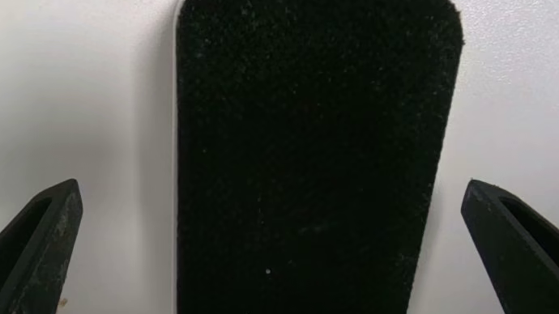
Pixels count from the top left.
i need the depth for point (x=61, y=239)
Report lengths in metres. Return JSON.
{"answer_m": 0.10}
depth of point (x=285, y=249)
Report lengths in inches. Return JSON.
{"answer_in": 5}
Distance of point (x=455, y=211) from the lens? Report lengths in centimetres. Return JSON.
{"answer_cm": 16}
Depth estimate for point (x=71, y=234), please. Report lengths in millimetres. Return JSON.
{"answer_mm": 112}
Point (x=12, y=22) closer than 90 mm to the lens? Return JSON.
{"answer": false}
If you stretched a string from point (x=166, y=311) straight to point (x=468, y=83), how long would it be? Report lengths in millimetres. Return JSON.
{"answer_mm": 111}
